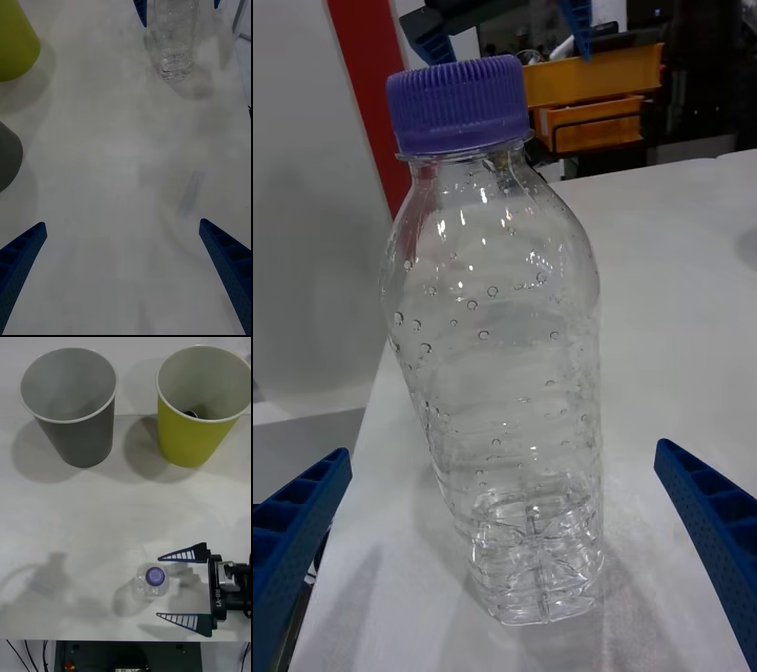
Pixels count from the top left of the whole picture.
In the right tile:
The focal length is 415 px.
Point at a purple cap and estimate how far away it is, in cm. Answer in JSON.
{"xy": [459, 108], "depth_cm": 8.2}
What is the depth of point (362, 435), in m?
0.294
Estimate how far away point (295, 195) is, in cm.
89.6
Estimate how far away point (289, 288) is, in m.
0.993
